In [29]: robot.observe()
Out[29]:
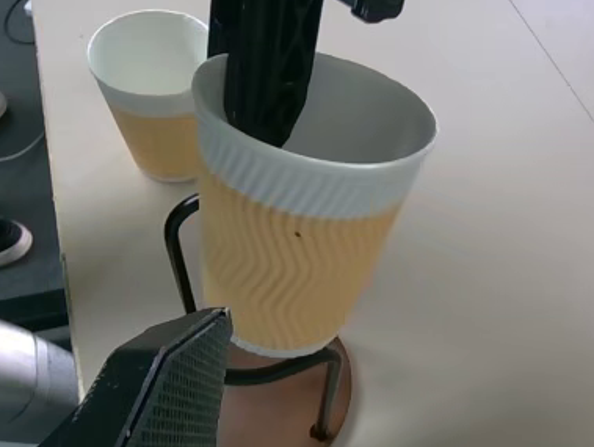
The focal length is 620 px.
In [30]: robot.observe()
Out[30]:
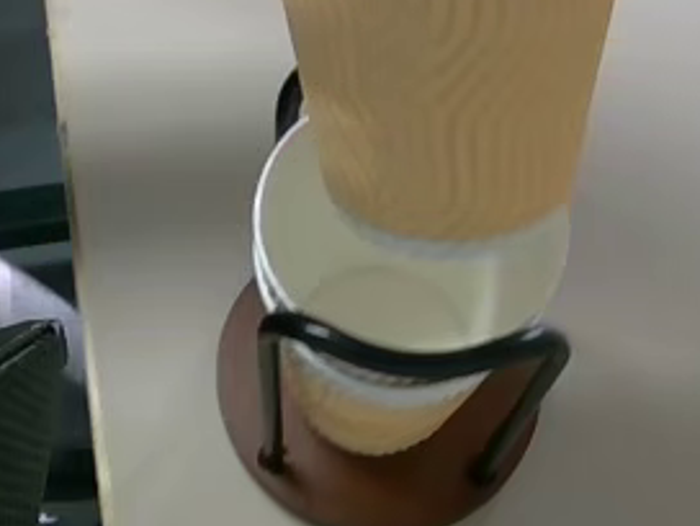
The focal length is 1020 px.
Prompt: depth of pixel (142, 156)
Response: 37.1 centimetres

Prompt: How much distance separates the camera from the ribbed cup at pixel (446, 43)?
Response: 17.4 centimetres

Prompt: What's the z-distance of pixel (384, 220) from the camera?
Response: 21.7 centimetres

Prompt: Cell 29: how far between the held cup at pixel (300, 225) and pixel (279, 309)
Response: 4.0 centimetres

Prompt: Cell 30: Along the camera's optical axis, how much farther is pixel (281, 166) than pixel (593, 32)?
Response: 6.5 centimetres

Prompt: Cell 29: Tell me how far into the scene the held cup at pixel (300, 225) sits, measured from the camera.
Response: 17.7 centimetres

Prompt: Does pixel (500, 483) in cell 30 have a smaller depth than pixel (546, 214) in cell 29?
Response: yes

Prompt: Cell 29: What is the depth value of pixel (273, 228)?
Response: 18.0 centimetres

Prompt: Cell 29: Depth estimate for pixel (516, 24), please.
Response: 54.9 centimetres

